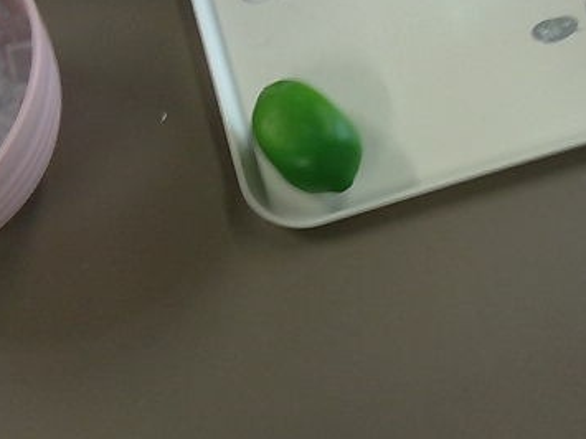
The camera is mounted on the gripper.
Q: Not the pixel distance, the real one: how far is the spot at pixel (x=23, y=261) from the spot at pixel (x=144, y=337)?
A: 3.3 in.
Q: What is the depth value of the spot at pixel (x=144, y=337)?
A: 16.3 in.
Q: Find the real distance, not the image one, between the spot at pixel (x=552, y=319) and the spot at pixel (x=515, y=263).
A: 1.3 in.
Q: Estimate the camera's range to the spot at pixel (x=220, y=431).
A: 15.5 in.
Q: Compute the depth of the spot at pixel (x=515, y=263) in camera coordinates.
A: 15.5 in.
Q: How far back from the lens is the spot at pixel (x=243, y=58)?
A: 17.9 in.
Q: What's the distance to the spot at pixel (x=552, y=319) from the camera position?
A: 15.1 in.
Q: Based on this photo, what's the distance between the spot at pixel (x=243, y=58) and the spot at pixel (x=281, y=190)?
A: 3.5 in.
